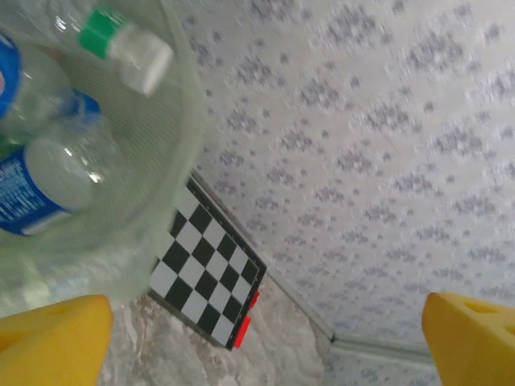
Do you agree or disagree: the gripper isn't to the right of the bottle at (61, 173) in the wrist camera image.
Disagree
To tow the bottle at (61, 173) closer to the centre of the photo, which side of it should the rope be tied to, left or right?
Right
